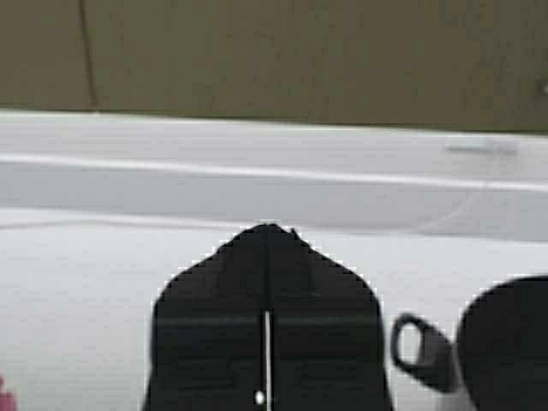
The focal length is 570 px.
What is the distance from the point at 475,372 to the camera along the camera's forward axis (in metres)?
0.620

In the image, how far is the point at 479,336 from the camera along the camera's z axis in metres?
0.590

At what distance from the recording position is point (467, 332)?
565 mm

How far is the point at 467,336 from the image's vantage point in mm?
571
